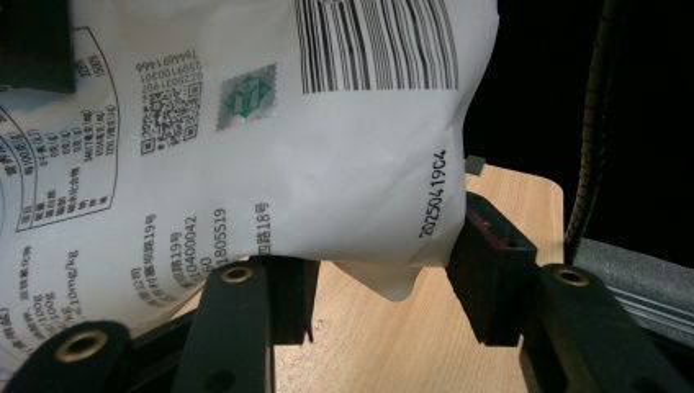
Measured from the camera, the closer of point (120, 40) and point (410, 334) is point (120, 40).
Measured from the camera, the closer of point (66, 231) and point (457, 359) is point (66, 231).
Measured from the camera, the closer of point (315, 218) and point (508, 351) is point (315, 218).
The range from the camera to point (308, 126) is 6.3 cm.
From where the picture was taken, the white printed pouch at pixel (328, 148) is about 6.2 cm away.
